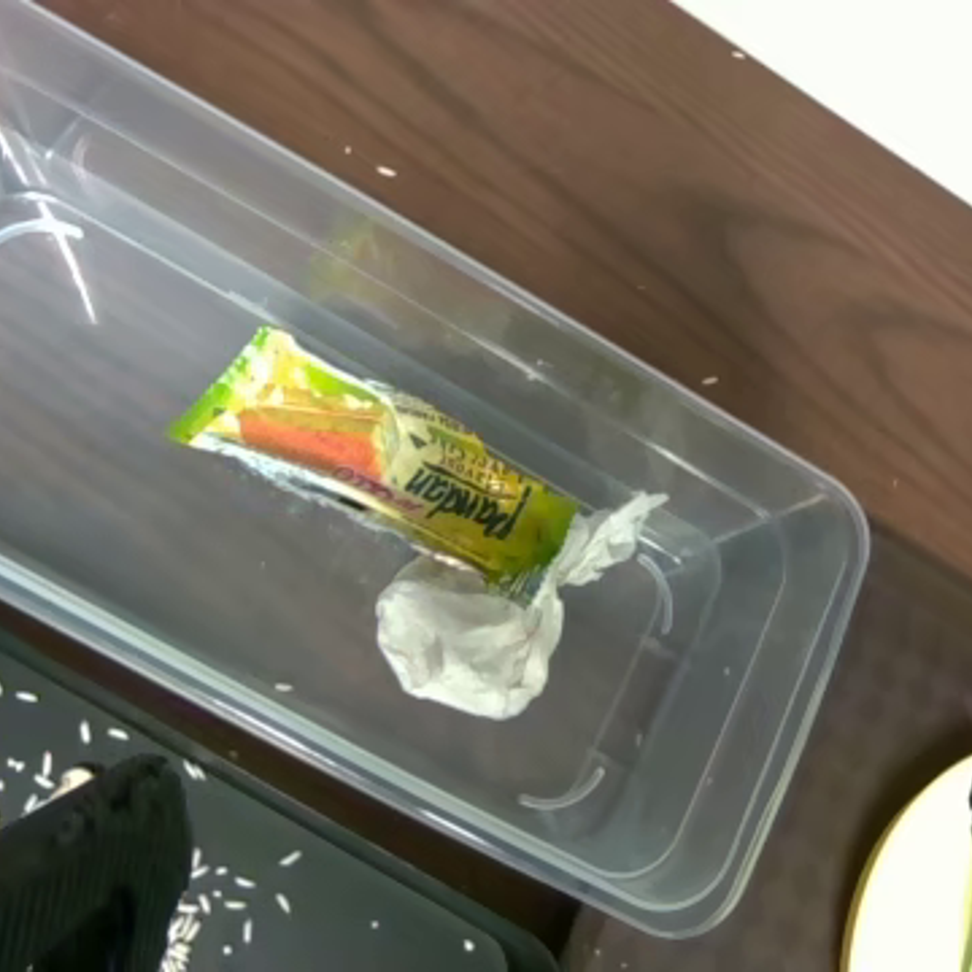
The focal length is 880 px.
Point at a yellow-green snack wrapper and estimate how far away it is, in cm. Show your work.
Position in the image: (373, 449)
Edges: (220, 381), (562, 542)
Size in pixels = √((562 - 220)² + (542 - 381)²) = 378 px
True size ≈ 13.2 cm
Depth = focal length × true size / size in pixels = 880 × 13.2 / 378 = 30.7 cm
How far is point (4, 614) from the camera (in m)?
0.281
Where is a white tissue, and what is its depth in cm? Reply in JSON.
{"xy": [471, 643], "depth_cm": 28.5}
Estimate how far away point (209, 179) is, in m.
0.262
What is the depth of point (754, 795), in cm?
22.5
